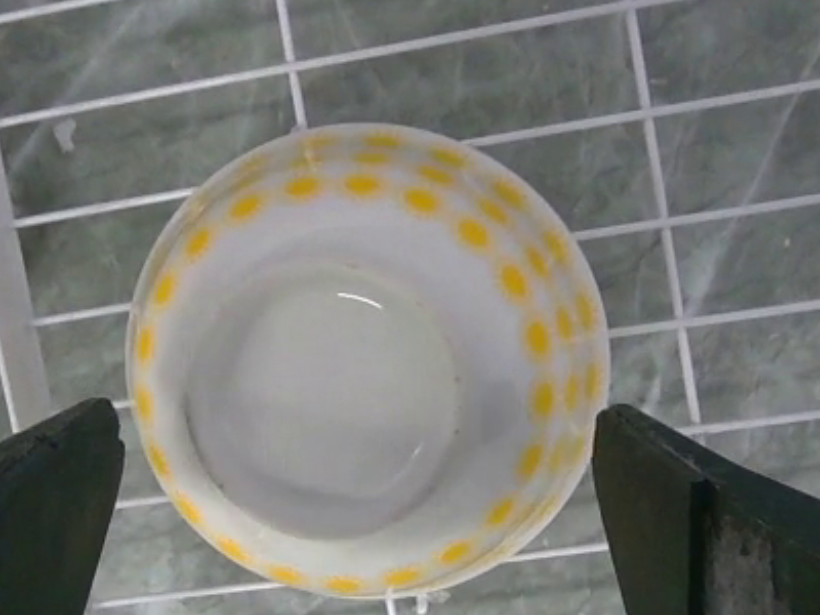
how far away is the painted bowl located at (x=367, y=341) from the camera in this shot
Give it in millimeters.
161 millimeters

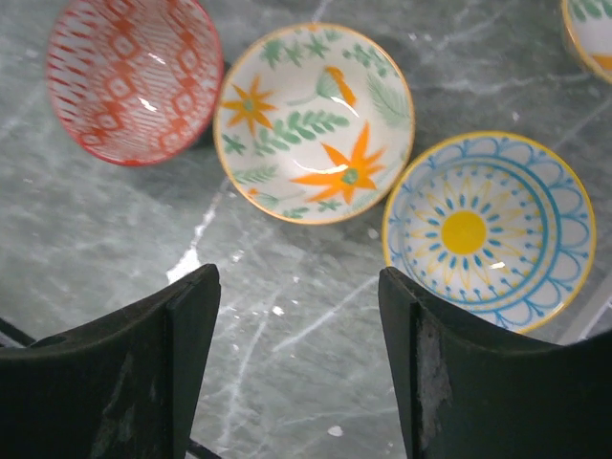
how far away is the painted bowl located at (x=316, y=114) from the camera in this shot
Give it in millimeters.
271 millimeters

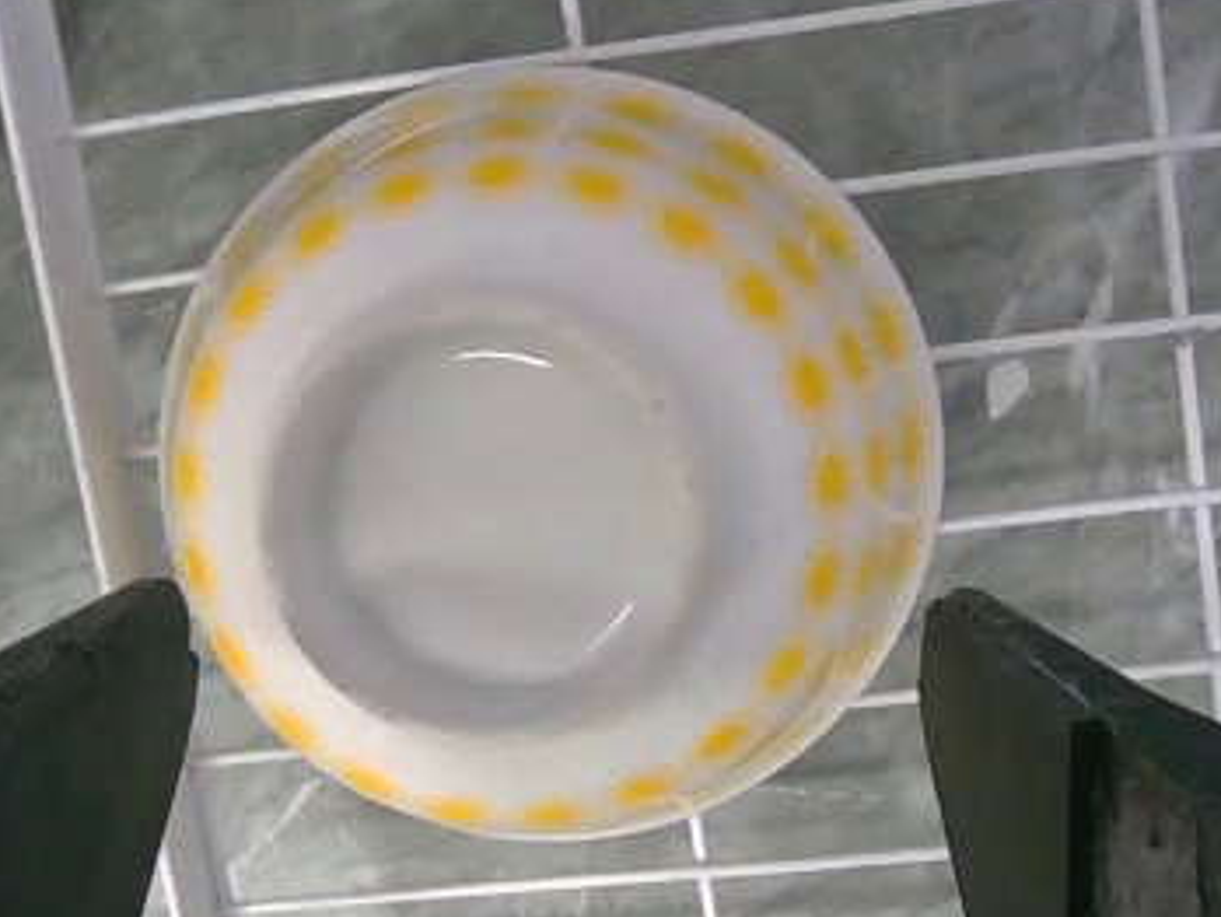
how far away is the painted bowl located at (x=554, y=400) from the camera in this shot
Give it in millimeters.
162 millimeters

